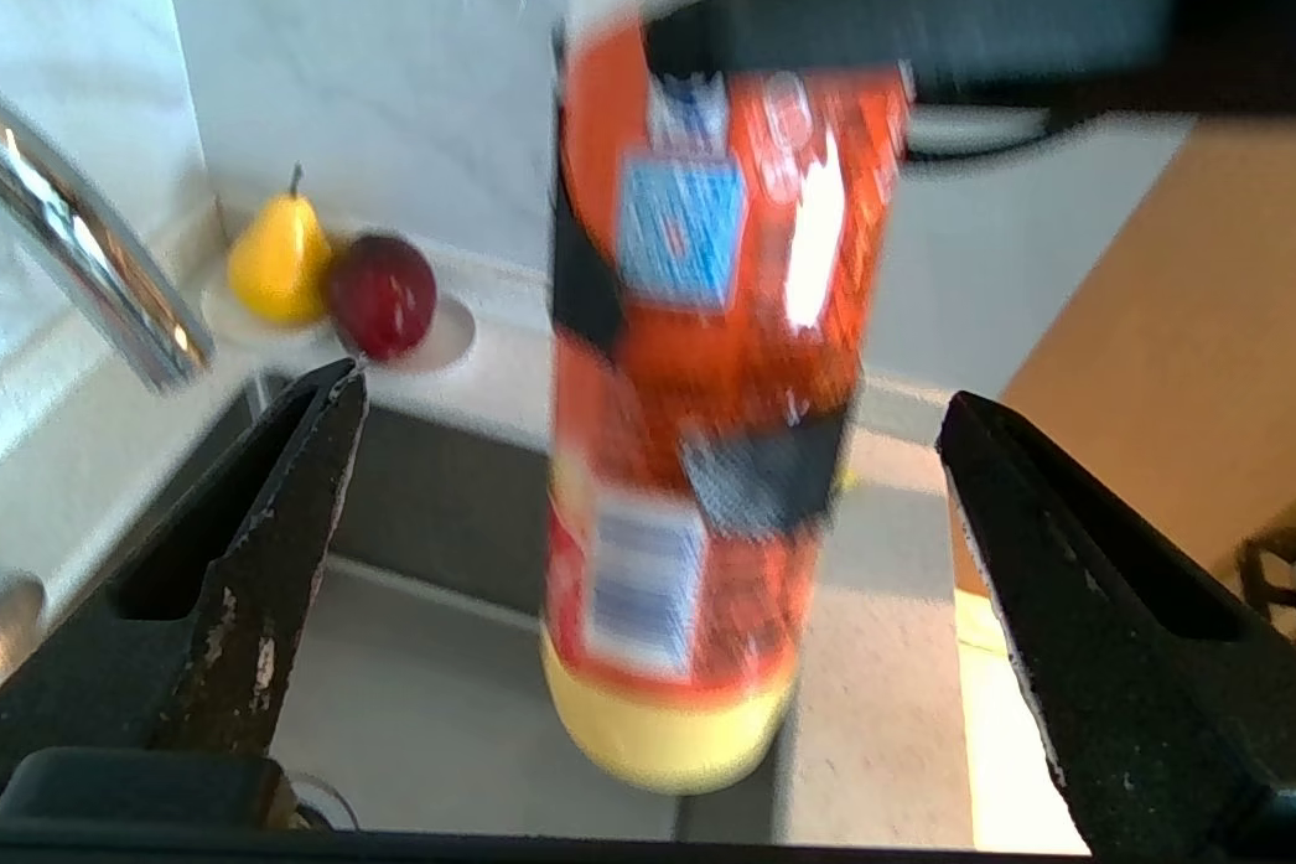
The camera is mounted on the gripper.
Suppose another picture is butted against this photo's left edge. Is the pear at (281,252) nearer that shared border than the opposite edge?
Answer:
yes
Should the camera swing right or left to bring the pear at (281,252) toward the centre of the view?
Answer:
left
